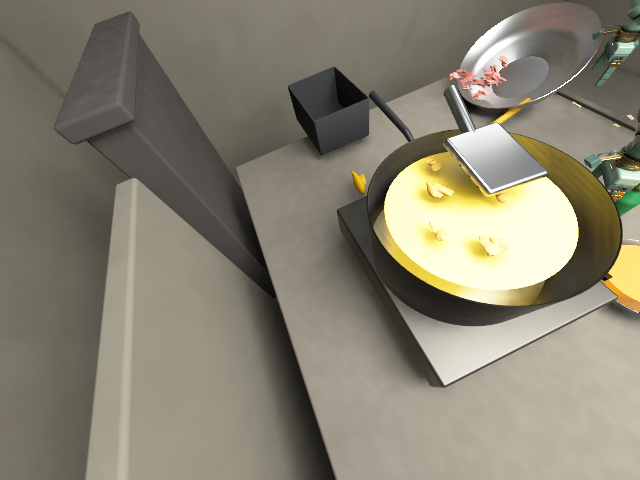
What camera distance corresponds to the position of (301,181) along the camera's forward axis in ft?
3.71

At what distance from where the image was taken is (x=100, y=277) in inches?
49.76

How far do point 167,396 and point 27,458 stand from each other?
79.7cm

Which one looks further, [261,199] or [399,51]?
[399,51]

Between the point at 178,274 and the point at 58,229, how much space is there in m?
1.03

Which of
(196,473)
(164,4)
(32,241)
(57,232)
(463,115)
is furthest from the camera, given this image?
(164,4)

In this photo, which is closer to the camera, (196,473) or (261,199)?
(196,473)

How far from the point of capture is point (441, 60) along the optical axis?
2.43 m

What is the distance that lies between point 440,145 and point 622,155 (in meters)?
0.45

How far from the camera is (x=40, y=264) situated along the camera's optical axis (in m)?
1.01

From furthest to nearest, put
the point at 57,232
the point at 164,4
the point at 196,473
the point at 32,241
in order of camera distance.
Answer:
the point at 164,4 → the point at 57,232 → the point at 32,241 → the point at 196,473

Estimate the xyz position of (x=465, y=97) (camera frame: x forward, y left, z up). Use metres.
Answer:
(1.162, -0.701, 0.687)

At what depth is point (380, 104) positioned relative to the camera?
695 mm

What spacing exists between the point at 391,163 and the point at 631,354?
2.562 feet

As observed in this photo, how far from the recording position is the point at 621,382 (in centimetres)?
59.1

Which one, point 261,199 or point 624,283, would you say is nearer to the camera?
point 624,283

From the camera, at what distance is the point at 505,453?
56.5 centimetres

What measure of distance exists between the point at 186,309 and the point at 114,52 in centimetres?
81.0

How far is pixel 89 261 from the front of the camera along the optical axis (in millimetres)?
1243

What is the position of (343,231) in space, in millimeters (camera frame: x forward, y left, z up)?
(854, -83, 30)

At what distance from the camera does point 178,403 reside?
1.483 feet

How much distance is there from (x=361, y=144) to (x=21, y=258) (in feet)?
4.96

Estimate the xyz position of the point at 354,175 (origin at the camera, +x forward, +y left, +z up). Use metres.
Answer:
(0.992, -0.142, 0.265)
